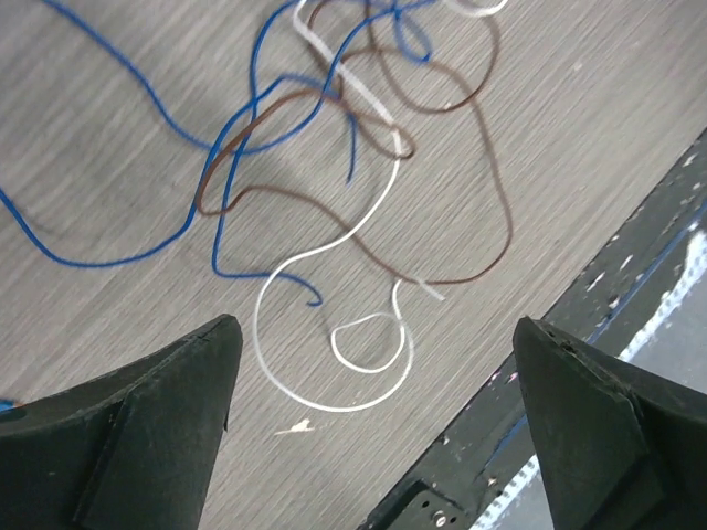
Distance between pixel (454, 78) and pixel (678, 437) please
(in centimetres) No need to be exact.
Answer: Estimated: 22 cm.
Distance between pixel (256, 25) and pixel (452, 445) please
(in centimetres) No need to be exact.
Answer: Estimated: 29 cm.
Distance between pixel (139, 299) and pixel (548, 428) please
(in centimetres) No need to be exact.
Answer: Estimated: 18 cm.
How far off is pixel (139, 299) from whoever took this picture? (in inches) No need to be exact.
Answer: The depth is 9 in.
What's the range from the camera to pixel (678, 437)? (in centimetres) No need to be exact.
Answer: The depth is 6 cm.
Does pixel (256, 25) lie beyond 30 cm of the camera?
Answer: no
